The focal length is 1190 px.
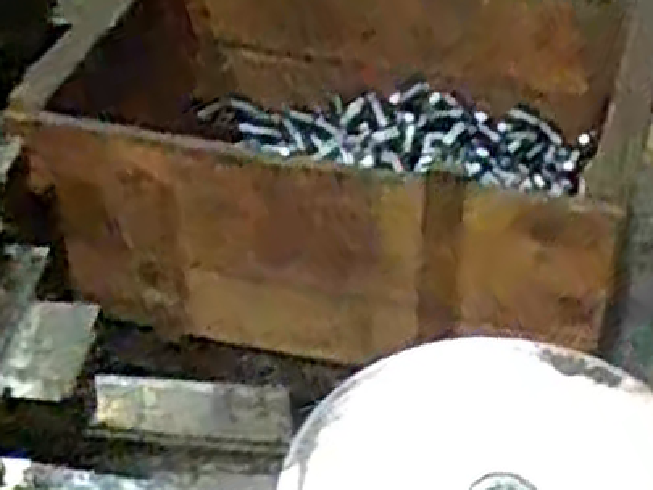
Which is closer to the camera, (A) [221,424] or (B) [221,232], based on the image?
(A) [221,424]

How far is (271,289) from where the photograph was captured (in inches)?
28.63

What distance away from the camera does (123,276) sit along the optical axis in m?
0.724

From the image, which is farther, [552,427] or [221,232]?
[221,232]

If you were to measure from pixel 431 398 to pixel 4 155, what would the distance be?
264mm

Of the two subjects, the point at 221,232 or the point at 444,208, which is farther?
the point at 221,232

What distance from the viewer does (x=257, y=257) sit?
715 mm

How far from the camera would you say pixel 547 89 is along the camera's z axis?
2.698 feet

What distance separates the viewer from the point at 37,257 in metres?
0.626

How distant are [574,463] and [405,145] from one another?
1.209 ft

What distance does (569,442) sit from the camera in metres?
0.517

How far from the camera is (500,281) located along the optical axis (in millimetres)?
632

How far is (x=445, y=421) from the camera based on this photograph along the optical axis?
0.519 metres

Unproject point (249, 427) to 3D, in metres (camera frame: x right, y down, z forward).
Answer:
(-0.037, 0.087, 0.565)

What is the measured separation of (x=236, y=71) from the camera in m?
0.881

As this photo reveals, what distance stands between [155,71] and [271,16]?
98 mm

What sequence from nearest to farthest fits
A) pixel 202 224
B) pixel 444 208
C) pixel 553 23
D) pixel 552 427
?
pixel 552 427
pixel 444 208
pixel 202 224
pixel 553 23

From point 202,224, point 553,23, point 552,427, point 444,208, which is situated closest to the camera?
point 552,427

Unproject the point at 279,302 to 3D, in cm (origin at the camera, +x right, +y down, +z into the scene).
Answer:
(-2.9, 3.5, 73.1)

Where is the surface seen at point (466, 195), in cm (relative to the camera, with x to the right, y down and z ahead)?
(7.1, -2.5, 60.3)

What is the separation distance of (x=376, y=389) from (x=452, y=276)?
133 mm

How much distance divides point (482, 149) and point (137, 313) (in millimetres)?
261

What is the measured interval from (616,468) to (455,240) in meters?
0.165
